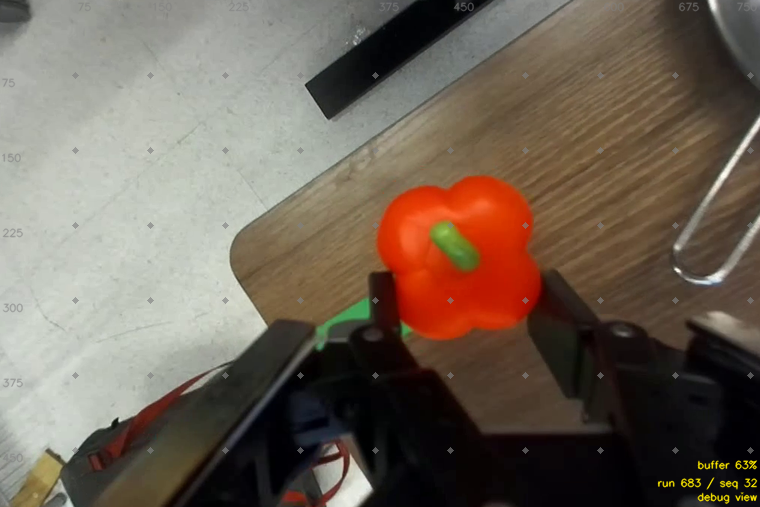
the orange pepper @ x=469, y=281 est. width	1.6 in
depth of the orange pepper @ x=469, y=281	5.9 in
